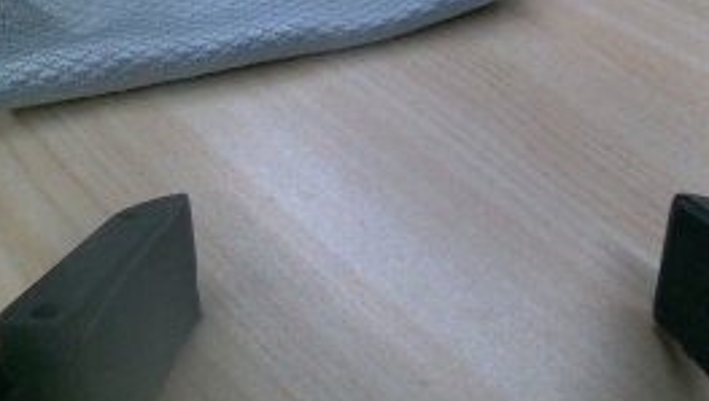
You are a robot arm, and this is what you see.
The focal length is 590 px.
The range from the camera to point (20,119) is 123 mm.
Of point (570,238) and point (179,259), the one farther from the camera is point (570,238).
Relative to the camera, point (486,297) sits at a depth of 102 mm.
